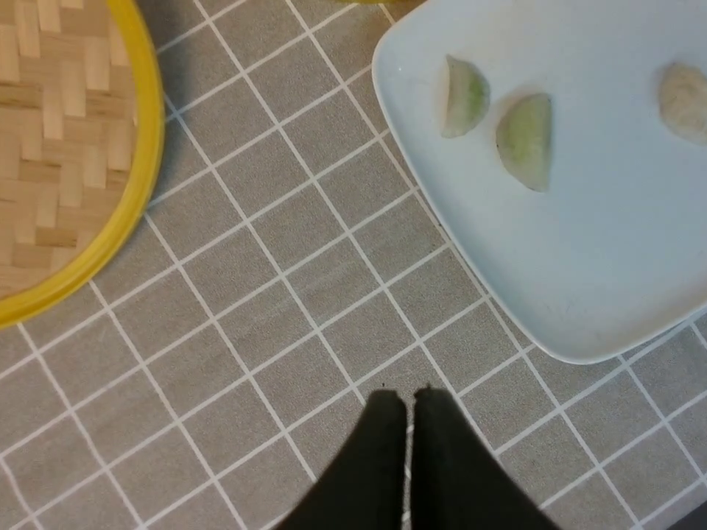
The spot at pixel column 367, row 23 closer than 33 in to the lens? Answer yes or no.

yes

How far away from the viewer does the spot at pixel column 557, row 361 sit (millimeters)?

389

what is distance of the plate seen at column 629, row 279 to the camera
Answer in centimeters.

38.9

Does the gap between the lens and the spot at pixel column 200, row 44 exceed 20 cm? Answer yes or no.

yes

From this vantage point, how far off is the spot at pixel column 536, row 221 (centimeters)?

39.3

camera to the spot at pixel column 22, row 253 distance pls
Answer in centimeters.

39.7

